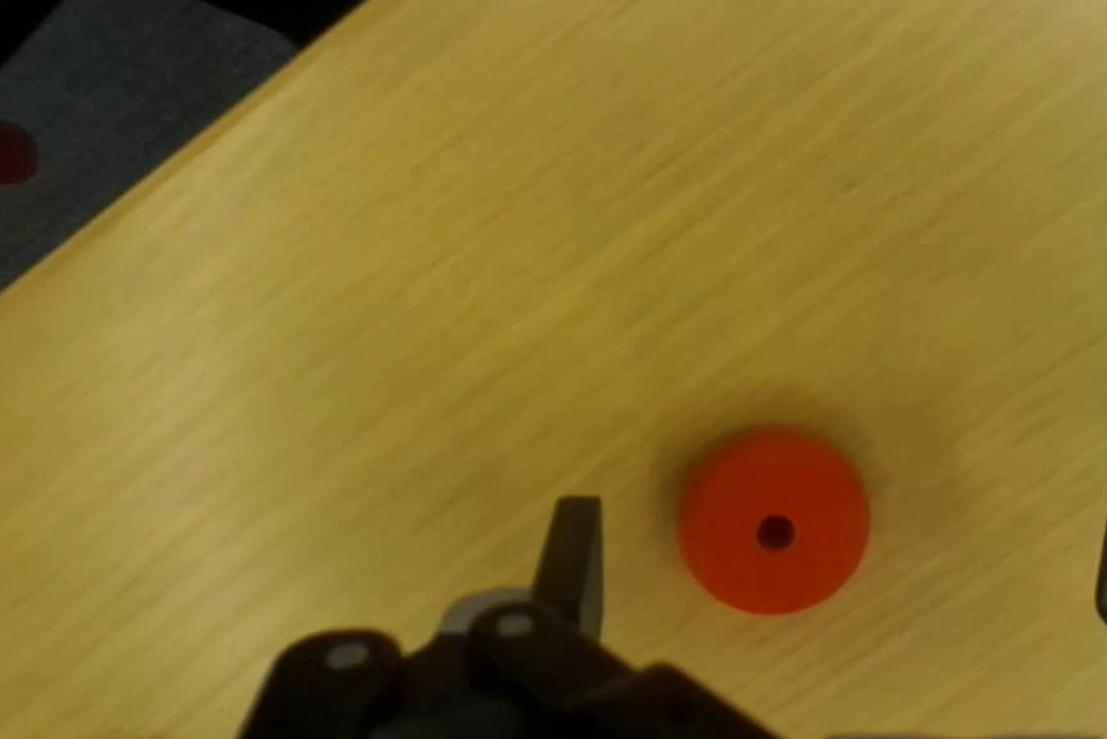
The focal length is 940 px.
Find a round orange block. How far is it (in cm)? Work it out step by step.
Position in the image: (774, 492)
Endpoints: (676, 520), (870, 520)
Span in the image = 870 − 676 = 194 px
Real span ≈ 3.7 cm
Depth = focal length × real span / span in the image = 940 × 3.7 / 194 = 17.9 cm
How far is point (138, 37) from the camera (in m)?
1.028
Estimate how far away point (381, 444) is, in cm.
18.3
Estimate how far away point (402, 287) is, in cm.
17.6
